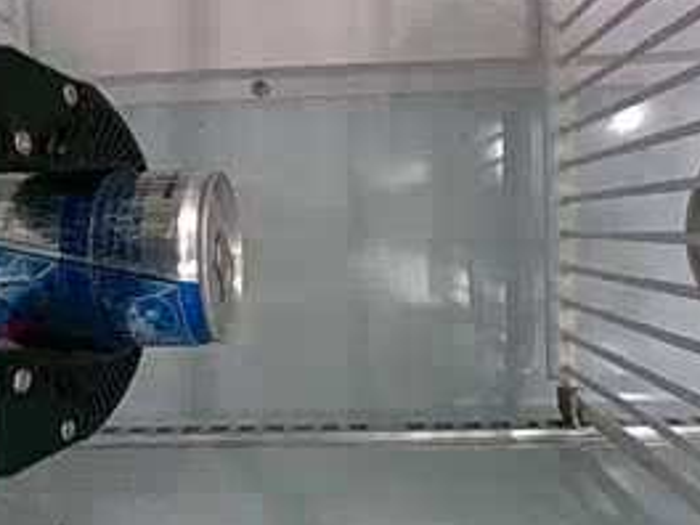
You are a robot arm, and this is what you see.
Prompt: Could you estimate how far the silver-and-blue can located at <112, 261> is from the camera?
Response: Estimated at 142 mm.

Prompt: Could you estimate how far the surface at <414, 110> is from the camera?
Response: Estimated at 305 mm.

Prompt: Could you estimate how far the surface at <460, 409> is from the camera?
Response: Estimated at 315 mm.

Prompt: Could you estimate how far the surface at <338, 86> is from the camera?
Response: Estimated at 304 mm.

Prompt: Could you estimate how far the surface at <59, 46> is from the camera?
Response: Estimated at 297 mm.

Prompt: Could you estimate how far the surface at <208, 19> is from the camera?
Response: Estimated at 298 mm.

